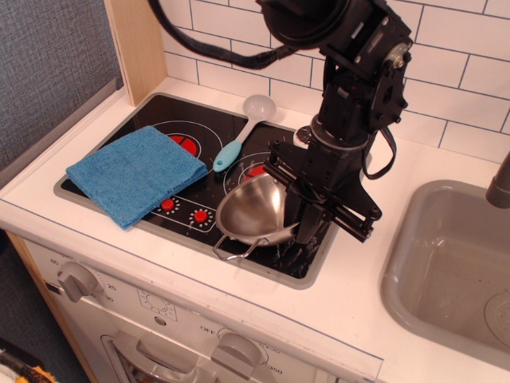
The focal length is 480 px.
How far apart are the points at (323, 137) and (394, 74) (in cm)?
6.2
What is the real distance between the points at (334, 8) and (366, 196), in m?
0.176
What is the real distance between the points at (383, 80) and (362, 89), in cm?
3.0
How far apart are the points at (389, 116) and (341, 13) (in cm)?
12.1
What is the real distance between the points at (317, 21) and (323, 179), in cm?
15.5
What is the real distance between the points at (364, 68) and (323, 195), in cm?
13.3
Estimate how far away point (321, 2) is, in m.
0.205
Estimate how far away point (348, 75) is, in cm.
31.4
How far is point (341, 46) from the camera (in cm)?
24.3
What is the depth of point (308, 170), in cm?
35.3
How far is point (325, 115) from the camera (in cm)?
32.0
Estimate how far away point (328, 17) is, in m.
0.206
